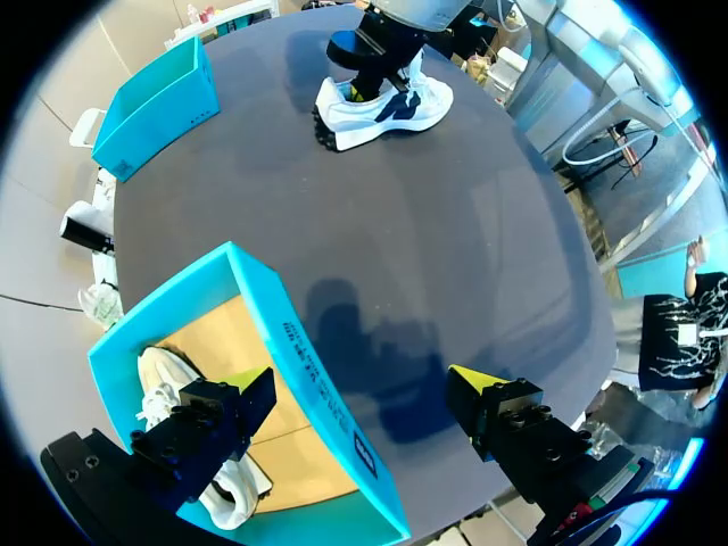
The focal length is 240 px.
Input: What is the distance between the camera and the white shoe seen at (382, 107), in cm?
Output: 29.8 centimetres.
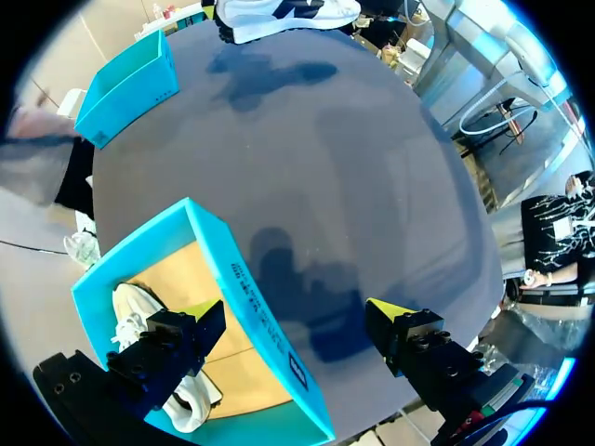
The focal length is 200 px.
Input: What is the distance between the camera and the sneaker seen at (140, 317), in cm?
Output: 22.1 centimetres.
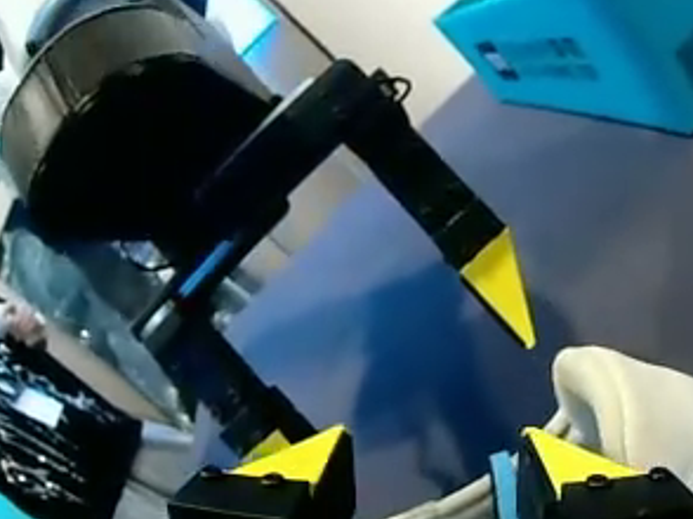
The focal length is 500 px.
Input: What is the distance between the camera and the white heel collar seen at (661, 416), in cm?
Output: 8.9 centimetres.
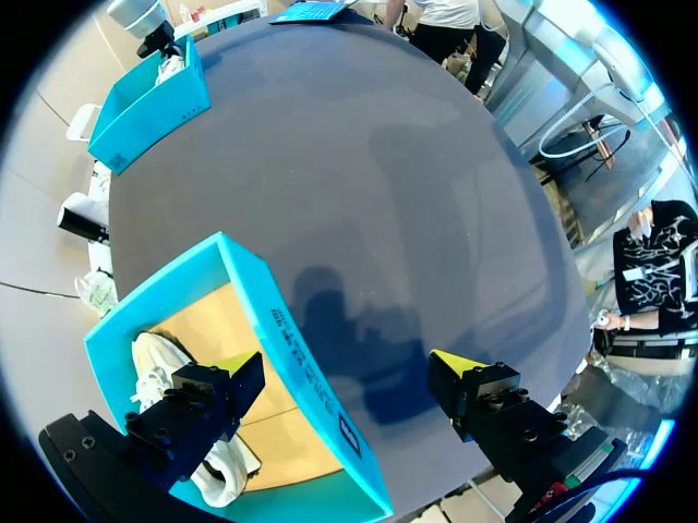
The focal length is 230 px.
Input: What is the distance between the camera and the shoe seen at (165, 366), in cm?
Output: 22.3 centimetres.
